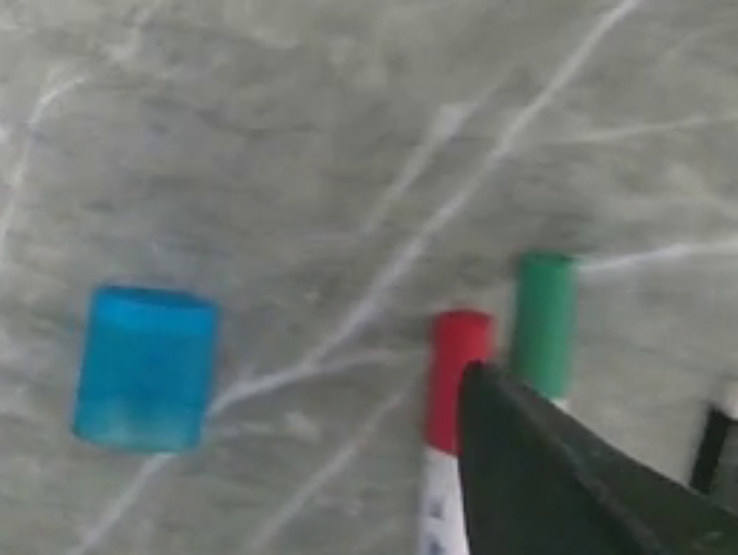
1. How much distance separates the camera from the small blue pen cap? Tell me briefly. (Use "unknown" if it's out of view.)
The small blue pen cap lies at roughly 8.8 inches from the camera.
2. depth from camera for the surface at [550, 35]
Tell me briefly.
From the viewpoint of this photo, the surface at [550, 35] is 9.5 inches away.
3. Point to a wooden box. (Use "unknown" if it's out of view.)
unknown
